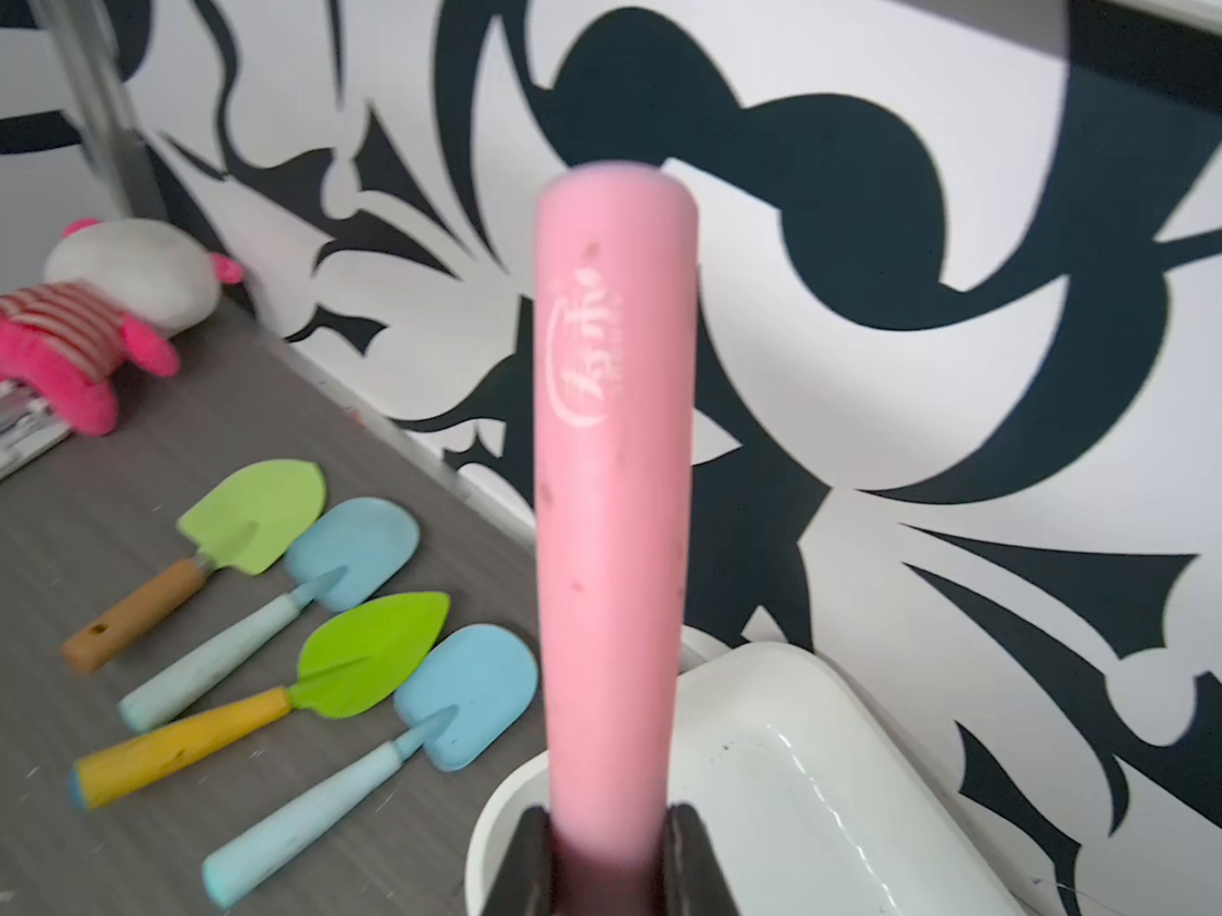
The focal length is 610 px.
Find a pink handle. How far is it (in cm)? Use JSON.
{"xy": [612, 215], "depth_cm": 7.0}
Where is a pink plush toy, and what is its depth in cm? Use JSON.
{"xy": [134, 283], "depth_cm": 49.5}
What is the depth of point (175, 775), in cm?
34.9
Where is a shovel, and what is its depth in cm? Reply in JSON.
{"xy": [261, 506], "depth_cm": 46.2}
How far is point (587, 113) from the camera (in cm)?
31.2
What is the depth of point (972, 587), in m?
0.319
